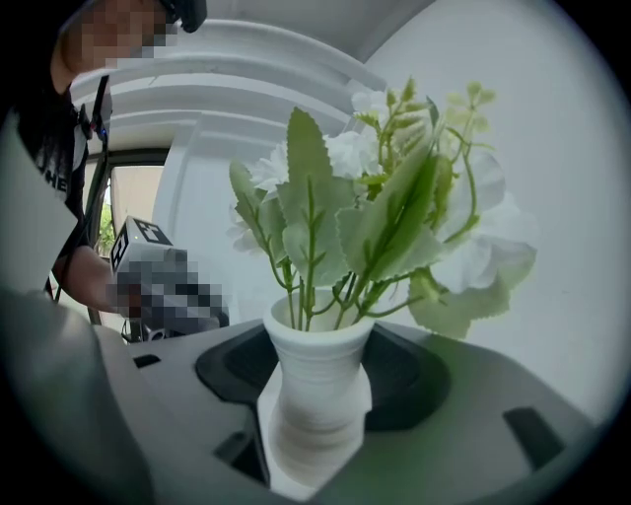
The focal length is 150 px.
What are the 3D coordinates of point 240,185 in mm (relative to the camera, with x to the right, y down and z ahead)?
(-41, -34, 69)

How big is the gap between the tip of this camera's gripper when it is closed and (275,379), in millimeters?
373

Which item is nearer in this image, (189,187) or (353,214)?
(353,214)

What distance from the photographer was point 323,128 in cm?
91.6

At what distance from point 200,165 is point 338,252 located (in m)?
0.993

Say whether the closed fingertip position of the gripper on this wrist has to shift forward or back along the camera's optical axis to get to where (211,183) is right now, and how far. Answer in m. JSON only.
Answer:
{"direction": "forward", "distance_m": 0.562}

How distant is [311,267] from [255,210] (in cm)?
4.0

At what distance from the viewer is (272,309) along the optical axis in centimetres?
8.3

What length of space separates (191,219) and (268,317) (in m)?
0.873

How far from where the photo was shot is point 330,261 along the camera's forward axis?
65 mm

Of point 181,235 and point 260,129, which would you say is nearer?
point 181,235

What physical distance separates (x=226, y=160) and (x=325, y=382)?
39.56 inches

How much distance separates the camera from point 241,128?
0.705 meters

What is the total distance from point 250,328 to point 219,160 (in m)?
0.971

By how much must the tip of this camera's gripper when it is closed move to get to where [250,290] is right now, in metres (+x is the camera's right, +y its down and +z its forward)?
(-0.374, 0.174, 0.672)

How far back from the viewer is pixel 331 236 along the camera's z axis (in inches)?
2.40

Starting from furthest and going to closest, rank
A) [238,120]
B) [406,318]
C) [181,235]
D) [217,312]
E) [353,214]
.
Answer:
[238,120] → [181,235] → [406,318] → [217,312] → [353,214]

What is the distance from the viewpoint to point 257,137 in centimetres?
75.4

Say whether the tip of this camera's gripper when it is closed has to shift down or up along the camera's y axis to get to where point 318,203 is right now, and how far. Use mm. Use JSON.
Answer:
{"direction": "up", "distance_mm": 71}

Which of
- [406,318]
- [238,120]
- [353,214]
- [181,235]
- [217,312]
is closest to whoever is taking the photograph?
[353,214]

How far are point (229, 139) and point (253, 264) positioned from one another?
76.4 centimetres

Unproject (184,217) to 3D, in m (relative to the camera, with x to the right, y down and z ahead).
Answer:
(-0.703, -0.172, 0.618)

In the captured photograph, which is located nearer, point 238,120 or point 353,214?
point 353,214

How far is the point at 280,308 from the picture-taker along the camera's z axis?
0.088 meters

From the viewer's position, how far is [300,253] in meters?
0.066

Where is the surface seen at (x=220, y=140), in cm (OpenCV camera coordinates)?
(-57.8, -64.5, 66.2)

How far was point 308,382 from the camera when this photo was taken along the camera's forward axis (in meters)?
0.072
